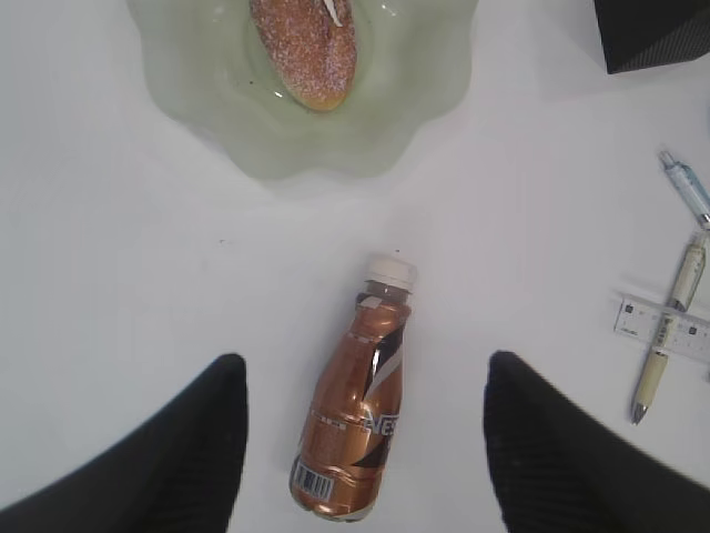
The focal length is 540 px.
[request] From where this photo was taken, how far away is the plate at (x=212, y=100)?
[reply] 14.4 inches from the camera.
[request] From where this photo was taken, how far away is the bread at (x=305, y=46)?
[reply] 13.3 inches from the camera.
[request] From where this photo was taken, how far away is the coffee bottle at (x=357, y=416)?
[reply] 13.2 inches from the camera.
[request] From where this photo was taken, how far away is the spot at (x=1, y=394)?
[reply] 14.8 inches from the camera.
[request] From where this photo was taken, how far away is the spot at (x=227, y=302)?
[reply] 15.2 inches from the camera.
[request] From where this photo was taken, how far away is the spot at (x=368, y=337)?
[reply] 13.7 inches from the camera.
